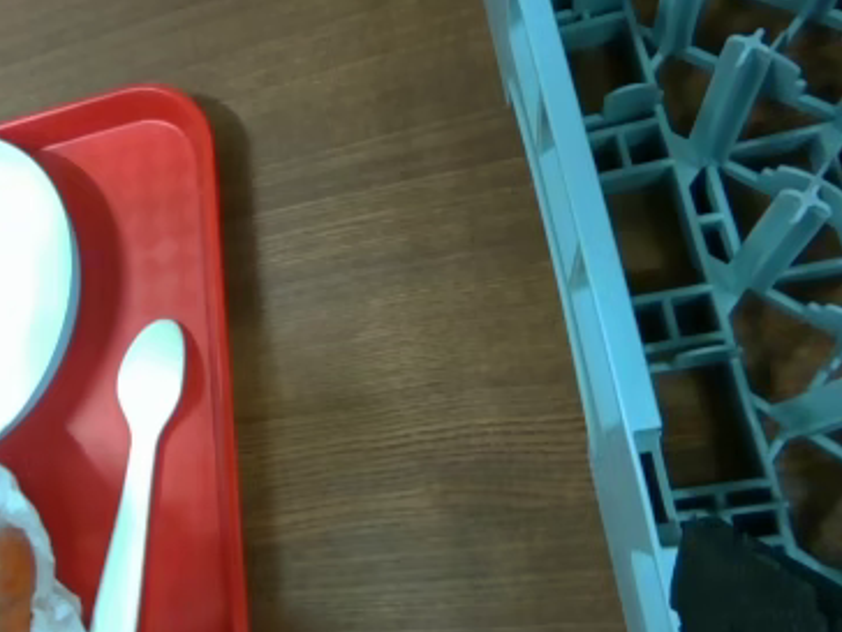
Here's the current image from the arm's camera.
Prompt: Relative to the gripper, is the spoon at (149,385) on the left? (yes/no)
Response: Yes

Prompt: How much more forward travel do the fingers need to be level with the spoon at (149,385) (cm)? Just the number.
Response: 22.0

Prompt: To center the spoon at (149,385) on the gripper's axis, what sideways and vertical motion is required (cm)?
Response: 7.9 to the left, then 11.8 down

